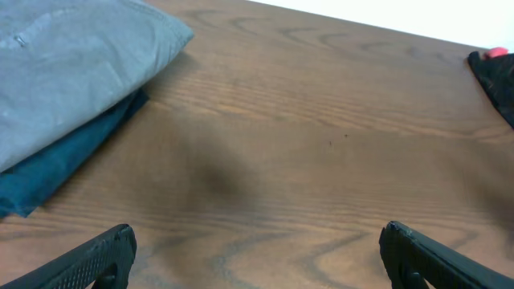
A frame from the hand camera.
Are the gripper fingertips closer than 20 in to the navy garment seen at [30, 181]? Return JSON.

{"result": true}

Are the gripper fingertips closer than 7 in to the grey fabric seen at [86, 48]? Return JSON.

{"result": false}

